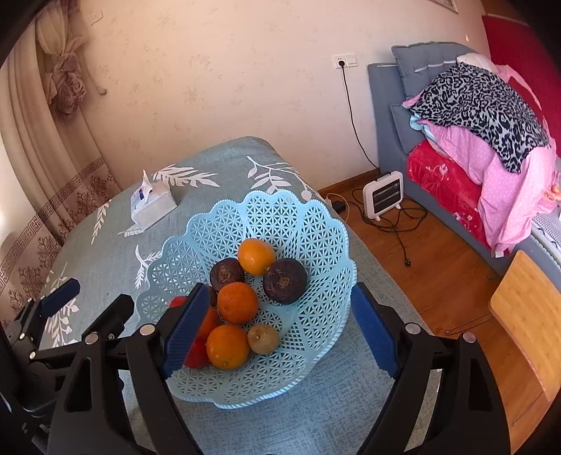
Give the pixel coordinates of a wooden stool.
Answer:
(529,315)

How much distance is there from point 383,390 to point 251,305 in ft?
0.43

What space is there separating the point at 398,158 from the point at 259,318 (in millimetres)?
1414

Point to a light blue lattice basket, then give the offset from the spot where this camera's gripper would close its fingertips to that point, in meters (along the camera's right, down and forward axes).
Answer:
(315, 224), offset (0.034, -0.042, 0.071)

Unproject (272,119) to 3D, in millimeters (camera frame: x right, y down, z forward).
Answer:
(-28, -621, 1108)

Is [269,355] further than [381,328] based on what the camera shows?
Yes

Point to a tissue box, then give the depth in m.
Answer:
(150, 204), 0.363 m

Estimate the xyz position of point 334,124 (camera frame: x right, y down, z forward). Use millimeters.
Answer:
(358, -663, 1216)

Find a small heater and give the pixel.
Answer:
(384, 196)

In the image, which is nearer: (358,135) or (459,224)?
(459,224)

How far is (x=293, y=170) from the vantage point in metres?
0.38

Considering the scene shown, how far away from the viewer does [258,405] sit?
13.0 cm

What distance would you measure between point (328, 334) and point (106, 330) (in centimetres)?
14.4

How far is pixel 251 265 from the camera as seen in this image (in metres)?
0.21

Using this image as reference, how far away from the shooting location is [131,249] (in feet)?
1.11

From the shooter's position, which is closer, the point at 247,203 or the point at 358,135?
the point at 247,203

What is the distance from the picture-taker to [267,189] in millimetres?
343

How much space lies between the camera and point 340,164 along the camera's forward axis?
139.5 centimetres

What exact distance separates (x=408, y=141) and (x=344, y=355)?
135.5 centimetres

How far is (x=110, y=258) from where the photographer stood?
338 mm

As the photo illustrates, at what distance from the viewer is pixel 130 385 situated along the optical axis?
153 millimetres
